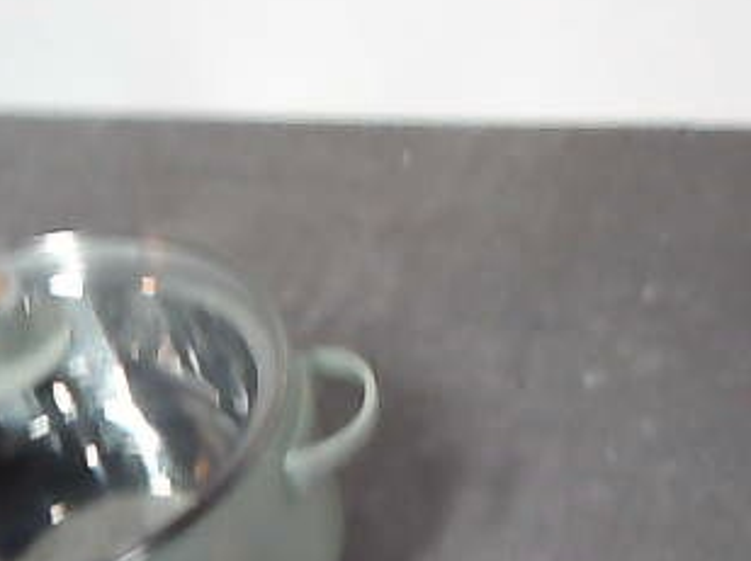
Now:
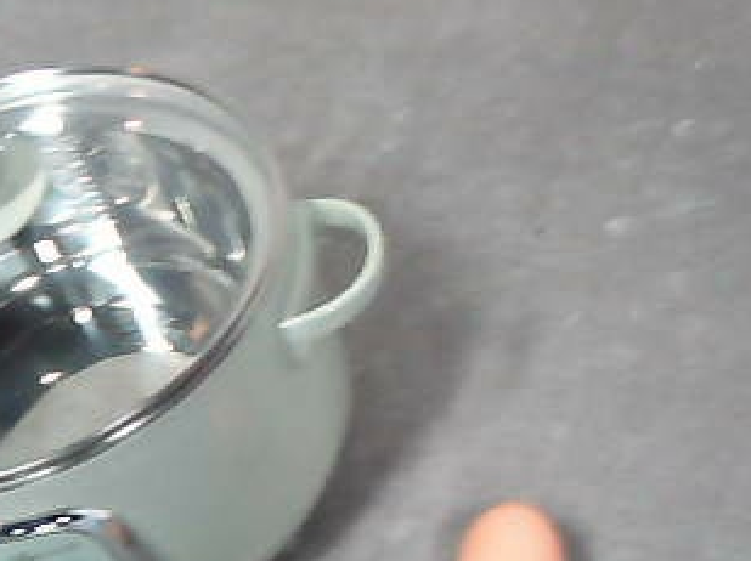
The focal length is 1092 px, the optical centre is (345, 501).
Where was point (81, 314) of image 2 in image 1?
[91, 457]
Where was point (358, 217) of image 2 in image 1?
[356, 365]
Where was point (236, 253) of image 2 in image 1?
[241, 400]
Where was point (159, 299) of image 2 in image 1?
[164, 444]
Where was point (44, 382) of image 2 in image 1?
[53, 519]
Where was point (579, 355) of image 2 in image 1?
[558, 495]
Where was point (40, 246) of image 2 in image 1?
[57, 394]
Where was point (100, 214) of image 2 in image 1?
[114, 366]
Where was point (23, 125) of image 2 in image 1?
[49, 283]
